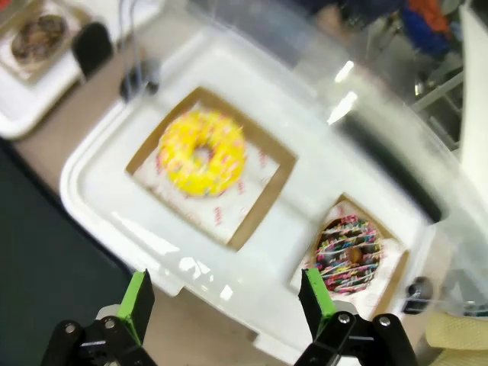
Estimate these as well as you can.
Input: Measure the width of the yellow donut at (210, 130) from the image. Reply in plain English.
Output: The estimated width of the yellow donut at (210, 130) is 9.1 centimetres.
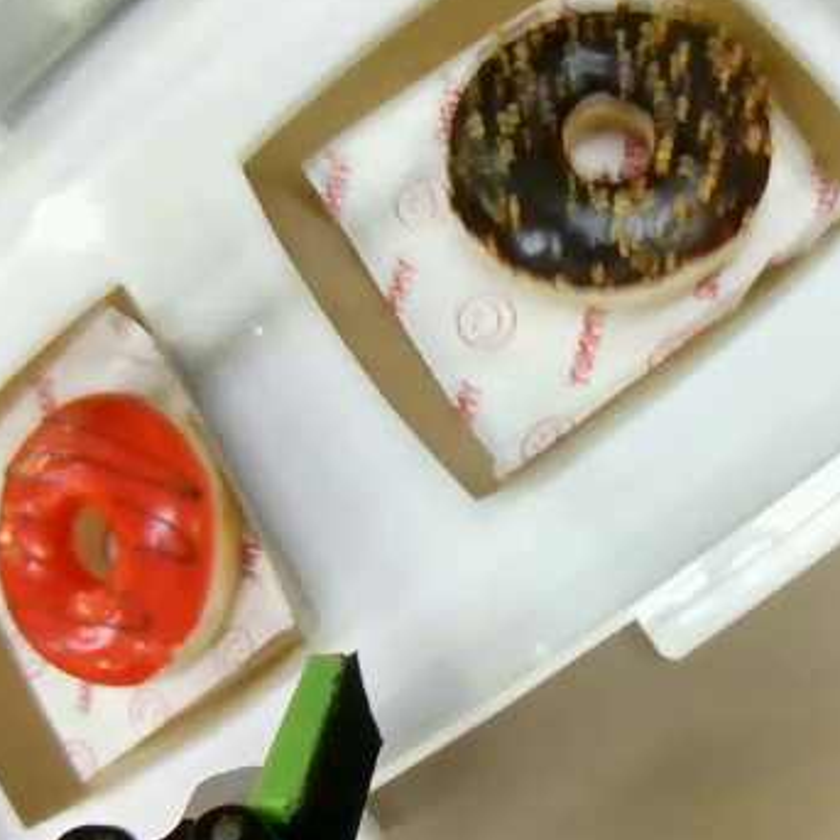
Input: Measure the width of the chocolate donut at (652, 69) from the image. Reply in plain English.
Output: The estimated width of the chocolate donut at (652, 69) is 8.9 centimetres.
